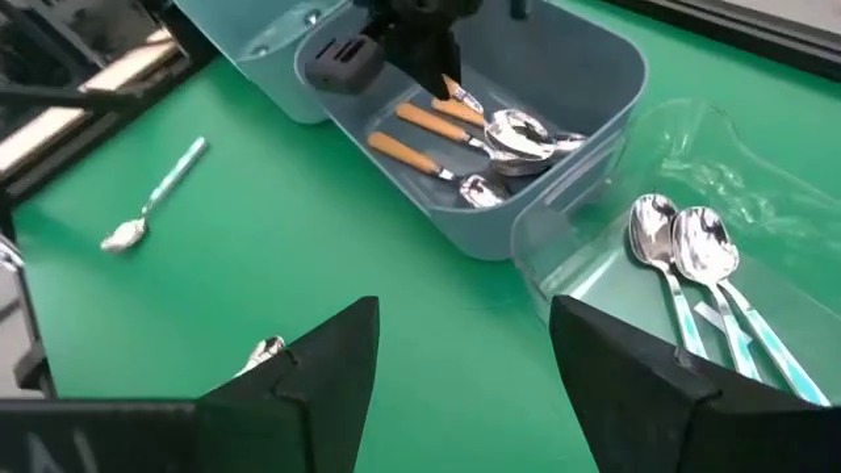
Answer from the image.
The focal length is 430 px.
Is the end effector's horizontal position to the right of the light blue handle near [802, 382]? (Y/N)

N

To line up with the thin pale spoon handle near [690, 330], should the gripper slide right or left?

Right

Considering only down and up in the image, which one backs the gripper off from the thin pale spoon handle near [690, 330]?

Up

